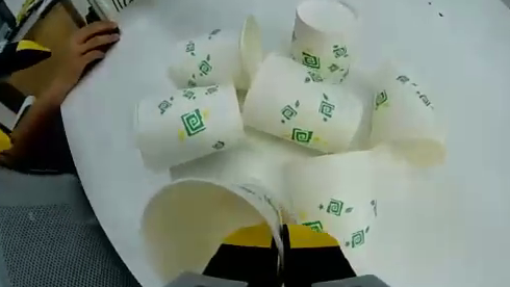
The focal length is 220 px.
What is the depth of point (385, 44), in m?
0.261
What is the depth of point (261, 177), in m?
0.191
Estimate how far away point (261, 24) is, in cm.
27.8
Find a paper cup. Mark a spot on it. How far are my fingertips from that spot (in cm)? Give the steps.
Where the fingertips would meet: pixel (297, 204), depth ≈ 12.8 cm
Paper cup: pixel (297, 109), depth ≈ 15.9 cm
Ahead = object depth − fingertip depth = 15.9 − 12.8 = 3.1 cm
Right of the fingertips ≈ 0.2 cm
Down from the fingertips ≈ -6.0 cm
Distance = √(ahead² + right² + down²) = √(3.1² + 0.2² + (-6.0)²) = 6.8 cm
